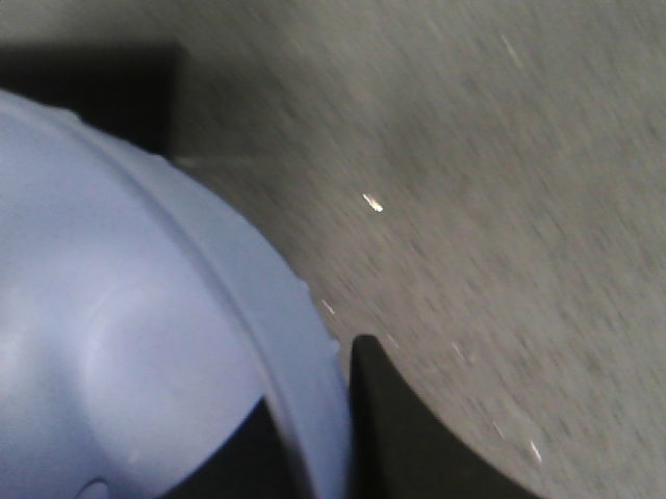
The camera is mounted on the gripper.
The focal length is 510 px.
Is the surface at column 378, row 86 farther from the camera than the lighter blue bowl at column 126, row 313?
yes

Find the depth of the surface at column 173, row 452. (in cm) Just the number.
13.9

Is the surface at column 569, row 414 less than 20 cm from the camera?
no

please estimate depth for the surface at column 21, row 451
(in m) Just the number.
0.146

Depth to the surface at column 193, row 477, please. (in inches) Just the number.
2.6

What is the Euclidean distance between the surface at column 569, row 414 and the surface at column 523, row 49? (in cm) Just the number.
21.1

